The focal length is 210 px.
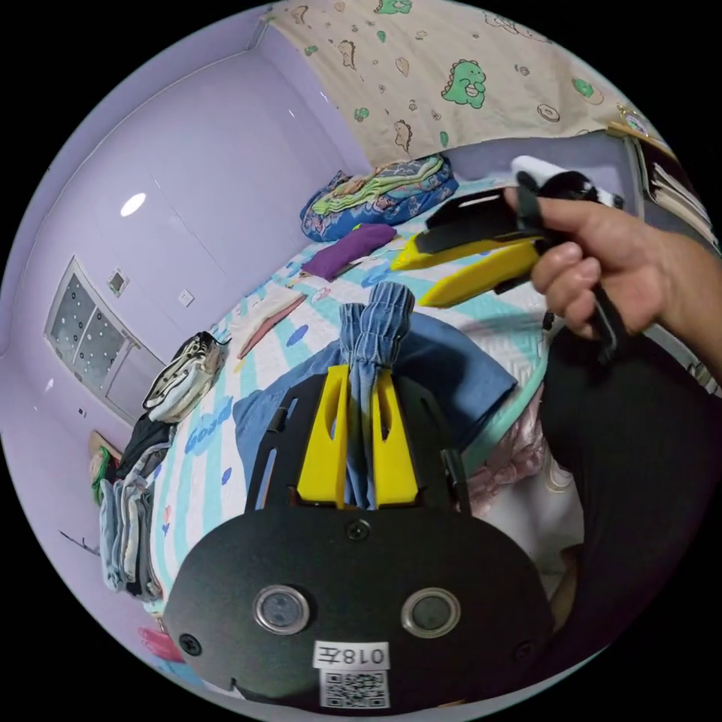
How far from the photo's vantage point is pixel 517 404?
27.2 centimetres

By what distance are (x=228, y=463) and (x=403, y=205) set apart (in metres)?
1.30

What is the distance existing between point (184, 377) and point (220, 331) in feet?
2.44

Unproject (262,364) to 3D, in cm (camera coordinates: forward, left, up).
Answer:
(65.1, 33.0, 1.1)

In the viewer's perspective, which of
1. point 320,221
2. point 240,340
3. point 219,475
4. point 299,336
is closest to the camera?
point 219,475

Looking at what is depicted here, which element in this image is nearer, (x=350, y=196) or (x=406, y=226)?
(x=406, y=226)

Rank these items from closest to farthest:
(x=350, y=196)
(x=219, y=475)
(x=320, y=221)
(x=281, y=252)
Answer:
1. (x=219, y=475)
2. (x=350, y=196)
3. (x=320, y=221)
4. (x=281, y=252)

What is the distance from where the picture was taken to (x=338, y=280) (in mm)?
796

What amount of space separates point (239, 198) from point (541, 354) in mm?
2282

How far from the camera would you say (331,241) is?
1.44 m

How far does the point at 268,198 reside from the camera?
4.726ft

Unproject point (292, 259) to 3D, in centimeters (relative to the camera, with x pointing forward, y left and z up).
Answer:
(167.6, 63.0, 95.5)

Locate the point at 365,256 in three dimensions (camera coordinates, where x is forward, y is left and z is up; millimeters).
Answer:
(821, -11, 466)

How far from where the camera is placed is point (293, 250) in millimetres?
1786

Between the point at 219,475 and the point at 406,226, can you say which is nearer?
the point at 219,475

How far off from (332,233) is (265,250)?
764 millimetres

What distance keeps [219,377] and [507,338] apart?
1.00 meters

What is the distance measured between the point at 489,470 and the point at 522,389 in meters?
0.15

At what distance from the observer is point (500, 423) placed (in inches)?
10.49

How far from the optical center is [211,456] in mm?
468

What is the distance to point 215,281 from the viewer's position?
1.55m

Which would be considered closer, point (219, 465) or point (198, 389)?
point (219, 465)

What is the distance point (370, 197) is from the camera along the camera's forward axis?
91.8 cm
